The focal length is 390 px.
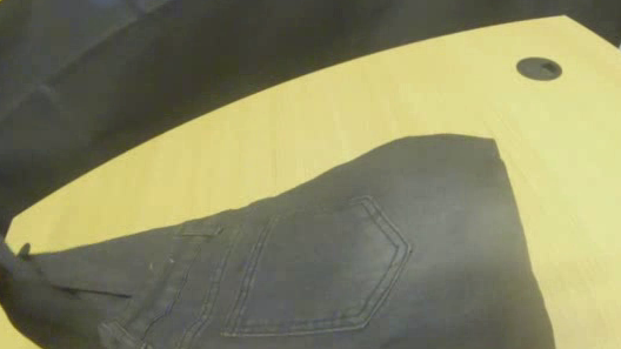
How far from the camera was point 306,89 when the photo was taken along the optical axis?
491 mm

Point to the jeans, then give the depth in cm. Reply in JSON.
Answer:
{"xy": [324, 284], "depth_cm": 23.2}

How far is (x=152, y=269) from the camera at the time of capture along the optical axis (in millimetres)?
309

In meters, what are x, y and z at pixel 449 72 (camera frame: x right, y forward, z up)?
(0.161, 0.416, 0.144)

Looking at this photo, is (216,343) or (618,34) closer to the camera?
(216,343)

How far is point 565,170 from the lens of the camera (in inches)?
10.44

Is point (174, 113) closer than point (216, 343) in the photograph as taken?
No

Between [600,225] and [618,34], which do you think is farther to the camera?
[618,34]

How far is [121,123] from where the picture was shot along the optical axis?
56.5 cm

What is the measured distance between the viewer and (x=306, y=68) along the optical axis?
21.19 inches

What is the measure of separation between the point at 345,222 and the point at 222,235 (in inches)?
4.45

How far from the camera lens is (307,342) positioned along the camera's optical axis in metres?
0.204

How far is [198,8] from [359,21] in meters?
0.222

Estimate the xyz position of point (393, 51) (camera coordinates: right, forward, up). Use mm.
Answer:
(109, 498, 201)

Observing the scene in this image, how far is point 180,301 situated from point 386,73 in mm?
374

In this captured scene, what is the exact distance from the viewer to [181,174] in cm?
44.6

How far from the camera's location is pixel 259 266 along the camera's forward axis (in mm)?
269

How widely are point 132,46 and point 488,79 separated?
1.575 feet
